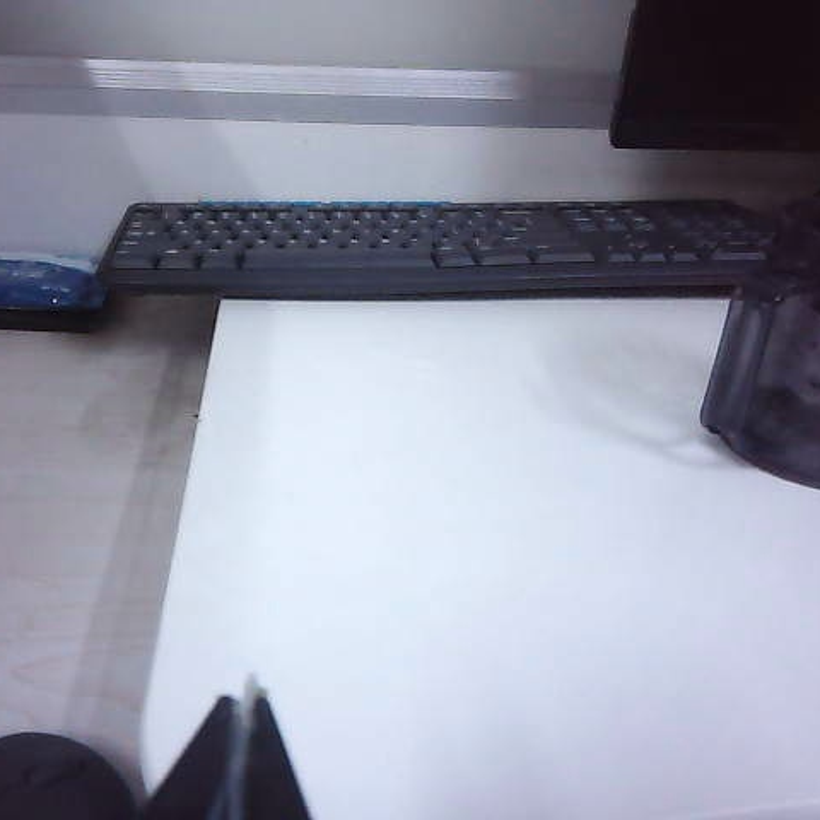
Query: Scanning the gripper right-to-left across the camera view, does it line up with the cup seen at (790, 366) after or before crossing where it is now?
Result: Before.
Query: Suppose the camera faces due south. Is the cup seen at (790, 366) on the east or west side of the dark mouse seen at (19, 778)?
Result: West.
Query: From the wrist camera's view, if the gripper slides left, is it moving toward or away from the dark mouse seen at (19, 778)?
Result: Toward.
